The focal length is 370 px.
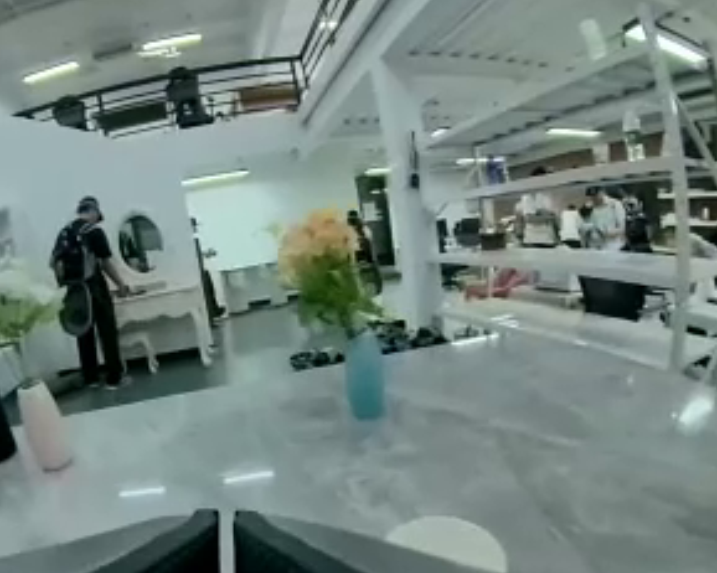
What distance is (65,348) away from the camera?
2.735 meters

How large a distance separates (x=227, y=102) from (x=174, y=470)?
5.365 metres

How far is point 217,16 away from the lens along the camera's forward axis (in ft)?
15.634

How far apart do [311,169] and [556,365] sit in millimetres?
5370

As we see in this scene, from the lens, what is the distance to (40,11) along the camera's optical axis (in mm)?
3557

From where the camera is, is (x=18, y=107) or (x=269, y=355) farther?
(x=18, y=107)

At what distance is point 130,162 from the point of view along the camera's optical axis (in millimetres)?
3129

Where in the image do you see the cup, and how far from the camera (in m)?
(447,546), 0.198 m

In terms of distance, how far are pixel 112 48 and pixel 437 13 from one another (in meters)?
4.634

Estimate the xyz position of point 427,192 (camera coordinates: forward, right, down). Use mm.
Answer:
(3057, 556, -733)

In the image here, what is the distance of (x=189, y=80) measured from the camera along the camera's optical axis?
4505 millimetres

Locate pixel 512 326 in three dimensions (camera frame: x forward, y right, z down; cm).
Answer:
(253.6, 101.6, 24.1)

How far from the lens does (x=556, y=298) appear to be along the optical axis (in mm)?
2895

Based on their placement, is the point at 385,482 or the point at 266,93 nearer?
the point at 385,482

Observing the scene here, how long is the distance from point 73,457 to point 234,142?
16.477 feet

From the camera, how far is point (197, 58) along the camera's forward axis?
16.053ft

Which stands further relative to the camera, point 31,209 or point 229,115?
point 229,115

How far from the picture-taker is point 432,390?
1.947ft
